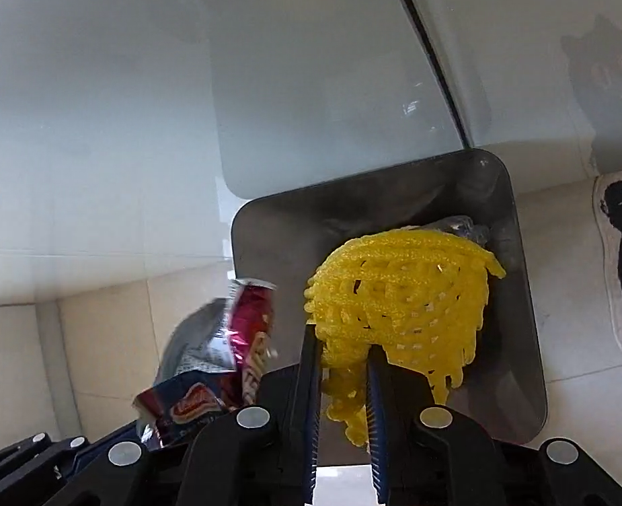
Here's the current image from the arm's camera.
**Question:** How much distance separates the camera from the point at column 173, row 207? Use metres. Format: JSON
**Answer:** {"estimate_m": 0.278}

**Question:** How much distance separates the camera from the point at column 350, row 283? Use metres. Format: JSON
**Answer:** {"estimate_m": 0.120}

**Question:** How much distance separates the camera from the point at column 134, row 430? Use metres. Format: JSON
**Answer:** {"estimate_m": 0.147}

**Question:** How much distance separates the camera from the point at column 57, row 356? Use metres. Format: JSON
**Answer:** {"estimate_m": 1.018}

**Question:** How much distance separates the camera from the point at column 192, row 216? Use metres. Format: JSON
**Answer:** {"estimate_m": 0.318}

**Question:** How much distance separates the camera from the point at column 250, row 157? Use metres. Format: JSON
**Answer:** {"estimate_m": 0.204}

